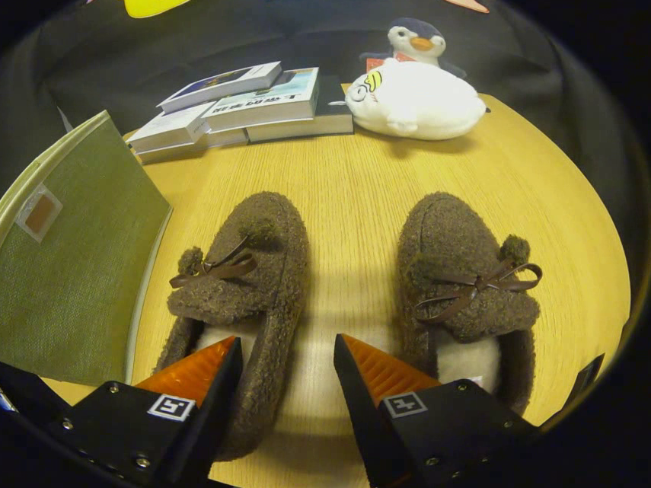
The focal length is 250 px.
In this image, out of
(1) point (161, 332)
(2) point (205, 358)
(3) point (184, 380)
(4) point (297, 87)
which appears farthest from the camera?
(4) point (297, 87)

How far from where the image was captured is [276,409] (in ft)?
0.481

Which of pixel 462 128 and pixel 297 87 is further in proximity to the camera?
pixel 297 87

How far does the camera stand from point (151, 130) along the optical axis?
31.3 centimetres

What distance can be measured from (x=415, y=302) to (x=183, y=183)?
0.352 meters

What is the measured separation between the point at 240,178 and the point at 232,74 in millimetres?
340

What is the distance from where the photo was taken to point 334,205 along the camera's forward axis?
0.256m

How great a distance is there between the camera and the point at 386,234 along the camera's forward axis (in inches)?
8.98

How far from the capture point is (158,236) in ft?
0.827

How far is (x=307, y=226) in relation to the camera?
0.804ft

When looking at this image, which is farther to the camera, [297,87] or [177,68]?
[177,68]

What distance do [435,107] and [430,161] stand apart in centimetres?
8.1

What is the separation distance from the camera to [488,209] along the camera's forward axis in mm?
229

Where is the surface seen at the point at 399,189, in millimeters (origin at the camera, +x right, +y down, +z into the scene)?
(82, -67, 259)

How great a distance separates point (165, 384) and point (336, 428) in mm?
132

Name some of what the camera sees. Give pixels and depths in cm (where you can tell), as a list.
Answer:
- table [359, 180]: 27.5 cm
- white plush [416, 101]: 24.6 cm
- green storage box [69, 279]
- penguin toy [416, 41]

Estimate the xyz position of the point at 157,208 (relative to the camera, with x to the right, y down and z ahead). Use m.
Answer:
(-0.202, -0.051, 0.250)

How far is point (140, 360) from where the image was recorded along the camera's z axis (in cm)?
17.2
